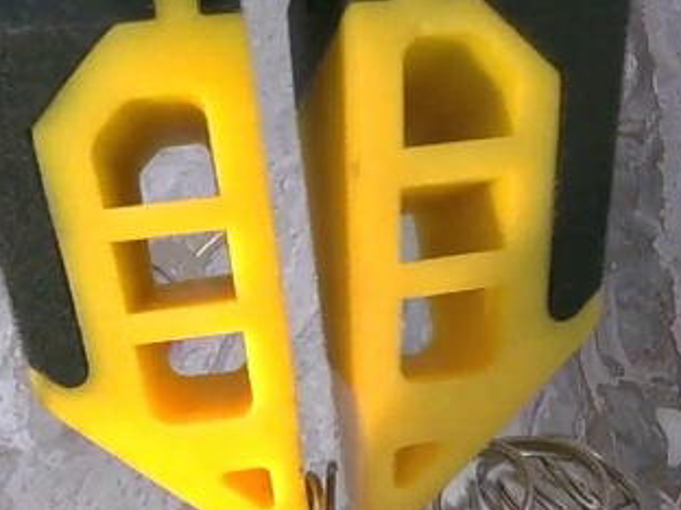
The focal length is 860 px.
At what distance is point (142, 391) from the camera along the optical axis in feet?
0.275

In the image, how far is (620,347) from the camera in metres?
0.328

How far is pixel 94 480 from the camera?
268mm

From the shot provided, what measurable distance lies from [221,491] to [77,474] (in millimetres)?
198

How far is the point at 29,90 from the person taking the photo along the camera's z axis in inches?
2.83

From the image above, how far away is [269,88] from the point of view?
1.138 feet

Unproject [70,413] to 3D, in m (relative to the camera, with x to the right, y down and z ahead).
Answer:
(-0.027, 0.016, 0.083)

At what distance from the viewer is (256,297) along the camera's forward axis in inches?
3.24

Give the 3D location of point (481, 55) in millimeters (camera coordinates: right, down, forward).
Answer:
(13, -18, 79)

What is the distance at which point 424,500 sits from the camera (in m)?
0.096

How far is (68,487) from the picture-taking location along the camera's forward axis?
0.266 metres

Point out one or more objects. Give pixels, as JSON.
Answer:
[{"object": "keyring", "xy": [324, 502]}]

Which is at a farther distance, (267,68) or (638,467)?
(267,68)

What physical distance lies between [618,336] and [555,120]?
0.267 meters

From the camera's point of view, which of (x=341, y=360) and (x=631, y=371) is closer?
(x=341, y=360)

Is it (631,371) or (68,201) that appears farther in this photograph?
(631,371)

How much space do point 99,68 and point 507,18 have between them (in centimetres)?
3.6

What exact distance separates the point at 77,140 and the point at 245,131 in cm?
1.5
